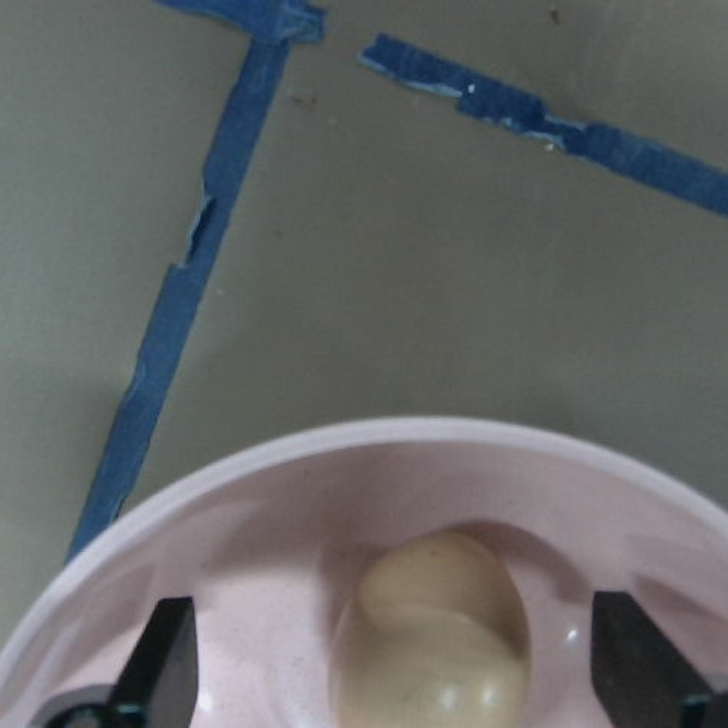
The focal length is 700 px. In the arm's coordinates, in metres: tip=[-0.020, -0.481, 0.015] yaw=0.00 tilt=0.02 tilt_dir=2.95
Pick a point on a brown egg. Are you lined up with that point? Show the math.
Brown egg: at (429, 637)
Spot straight below the gripper: (389, 617)
Gap right in the picture ≈ 0.007 m
Gap up in the picture ≈ 0.004 m
Picture right, in the arm's axes = (cos(yaw), sin(yaw)) = (cos(0.00), sin(0.00)) = (1.000, 0.000)
Picture up, in the arm's axes = (-sin(yaw), cos(yaw)) = (0.000, 1.000)
Move = gap right × picture right + gap up × picture up = 0.007 × (1.000, 0.000) + 0.004 × (0.000, 1.000) = (0.007, 0.004) m
Target = tip + move = (-0.020, -0.481) + (0.007, 0.004) = (-0.013, -0.477) m
Length of the move = √(0.007² + 0.004²) = 0.008 m
Lined up (within 0.02 m)? 0.008 < 0.02, so yes
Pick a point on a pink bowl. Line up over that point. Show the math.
Pink bowl: at (269, 514)
Spot straight below the gripper: (389, 617)
Gap right in the picture ≈ -0.028 m
Gap up in the picture ≈ 0.022 m
Picture right, in the arm's axes = (cos(yaw), sin(yaw)) = (cos(0.00), sin(0.00)) = (1.000, 0.000)
Picture up, in the arm's axes = (-sin(yaw), cos(yaw)) = (0.000, 1.000)
Move = gap right × picture right + gap up × picture up = -0.028 × (1.000, 0.000) + 0.022 × (0.000, 1.000) = (-0.028, 0.022) m
Target = tip + move = (-0.020, -0.481) + (-0.028, 0.022) = (-0.048, -0.459) m
Length of the move = √((-0.028)² + 0.022²) = 0.036 m
Lined up already (within 0.02 m)? 0.036 ≥ 0.02, so no
